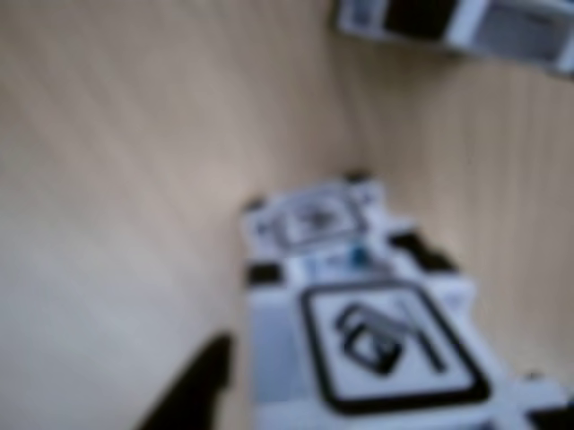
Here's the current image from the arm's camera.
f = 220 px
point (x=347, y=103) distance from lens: 10 cm.
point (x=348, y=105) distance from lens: 10 cm.
